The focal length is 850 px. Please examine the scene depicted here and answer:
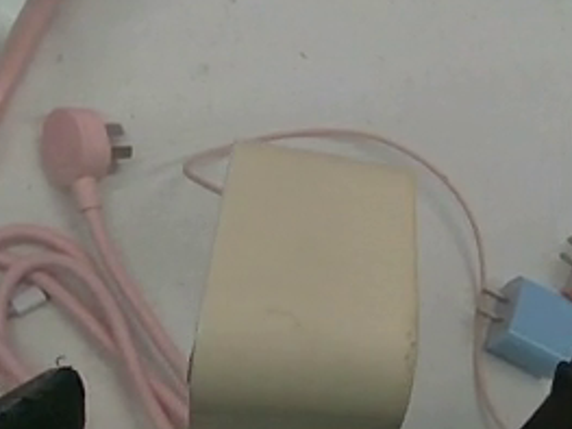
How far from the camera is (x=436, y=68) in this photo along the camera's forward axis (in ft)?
1.690

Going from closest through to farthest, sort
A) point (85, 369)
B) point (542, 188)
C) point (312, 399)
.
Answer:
point (312, 399) → point (85, 369) → point (542, 188)

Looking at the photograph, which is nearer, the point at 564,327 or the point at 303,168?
the point at 303,168

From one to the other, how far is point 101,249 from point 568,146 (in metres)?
0.299

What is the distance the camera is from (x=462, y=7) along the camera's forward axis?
538 mm

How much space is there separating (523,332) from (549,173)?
0.401 feet

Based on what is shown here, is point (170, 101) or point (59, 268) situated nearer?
point (59, 268)

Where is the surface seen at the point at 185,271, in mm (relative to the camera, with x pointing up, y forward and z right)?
(-28, 424, -48)

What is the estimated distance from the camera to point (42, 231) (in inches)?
15.85

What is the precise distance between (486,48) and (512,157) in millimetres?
75

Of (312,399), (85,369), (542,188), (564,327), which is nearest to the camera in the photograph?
(312,399)

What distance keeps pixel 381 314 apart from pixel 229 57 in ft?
1.249

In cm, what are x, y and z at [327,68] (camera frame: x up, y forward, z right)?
(8.4, 49.1, 2.5)

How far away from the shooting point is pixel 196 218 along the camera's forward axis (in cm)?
43.5

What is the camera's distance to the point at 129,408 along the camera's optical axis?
0.391m

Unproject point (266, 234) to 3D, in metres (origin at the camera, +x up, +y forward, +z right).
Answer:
(-0.003, 0.114, -0.002)

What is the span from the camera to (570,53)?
554 mm

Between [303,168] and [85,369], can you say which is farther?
[85,369]

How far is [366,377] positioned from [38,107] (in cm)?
35.8

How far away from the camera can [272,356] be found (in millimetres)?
105

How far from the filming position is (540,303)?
1.465ft

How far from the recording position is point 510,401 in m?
0.452
